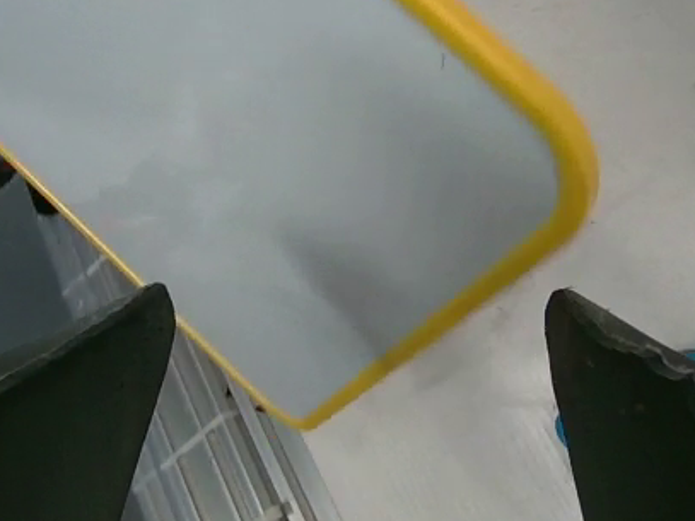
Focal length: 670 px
Depth to the spot at pixel (108, 462), please. Answer in centimetres. A rough figure will do.
Answer: I'd estimate 12 cm.
The spot at pixel (308, 241) or the spot at pixel (344, 380): which one is nearer the camera?
Answer: Closer: the spot at pixel (308, 241)
From this vantage point, how far off is the spot at pixel (325, 287), in centimetres? A rough figure will do.
Answer: Roughly 19 cm from the viewpoint.
dist the spot at pixel (617, 55) to the spot at pixel (356, 224), in centimetres? A rough figure will do.
Answer: 21 cm
Depth-wise, the spot at pixel (356, 224) or the spot at pixel (422, 199): which comes first?
Answer: the spot at pixel (422, 199)
At what distance from the camera does the spot at pixel (617, 55) appear, in centimetres? A rough figure will do.
Answer: Roughly 30 cm.
